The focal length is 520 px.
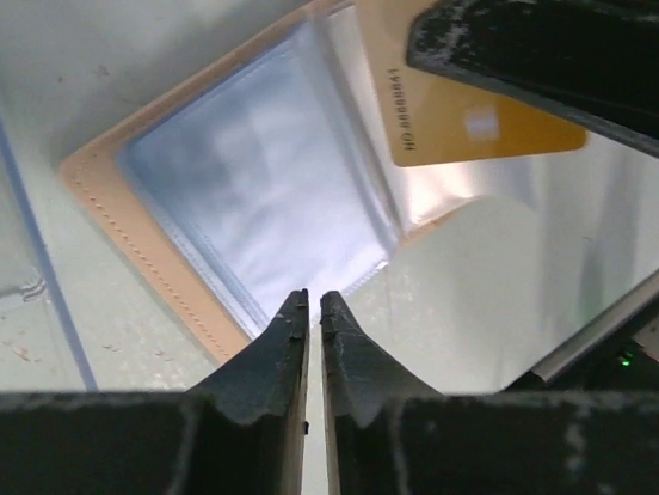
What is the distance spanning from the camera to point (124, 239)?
150 millimetres

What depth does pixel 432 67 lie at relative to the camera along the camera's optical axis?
0.130m

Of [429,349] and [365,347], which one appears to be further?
[429,349]

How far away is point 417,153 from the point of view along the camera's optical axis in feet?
0.493

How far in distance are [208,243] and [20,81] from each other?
0.068 m

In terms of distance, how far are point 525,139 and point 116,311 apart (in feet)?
0.428

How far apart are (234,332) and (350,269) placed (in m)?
0.049

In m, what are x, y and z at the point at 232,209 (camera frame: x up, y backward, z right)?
(0.012, -0.162, -0.031)

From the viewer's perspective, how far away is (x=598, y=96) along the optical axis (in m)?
0.114

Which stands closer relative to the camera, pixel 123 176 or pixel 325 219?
pixel 123 176

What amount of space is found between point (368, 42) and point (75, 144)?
0.083 m

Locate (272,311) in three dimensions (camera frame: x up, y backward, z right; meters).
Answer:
(-0.023, -0.188, -0.021)

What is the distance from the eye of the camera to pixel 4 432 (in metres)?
0.032

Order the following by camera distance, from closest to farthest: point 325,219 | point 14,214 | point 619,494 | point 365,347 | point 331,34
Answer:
point 619,494 < point 365,347 < point 14,214 < point 331,34 < point 325,219

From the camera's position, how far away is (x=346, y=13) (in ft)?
0.526

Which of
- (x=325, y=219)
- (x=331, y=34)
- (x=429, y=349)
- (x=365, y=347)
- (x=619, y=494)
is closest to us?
(x=619, y=494)

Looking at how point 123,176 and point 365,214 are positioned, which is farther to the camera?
point 365,214

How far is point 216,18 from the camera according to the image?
141 millimetres

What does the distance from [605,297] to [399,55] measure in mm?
294

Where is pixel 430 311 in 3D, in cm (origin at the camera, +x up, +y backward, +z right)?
(-3.1, -25.1, 4.9)

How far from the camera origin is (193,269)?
16.7 centimetres

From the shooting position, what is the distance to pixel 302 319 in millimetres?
121

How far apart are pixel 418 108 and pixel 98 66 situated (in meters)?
0.085
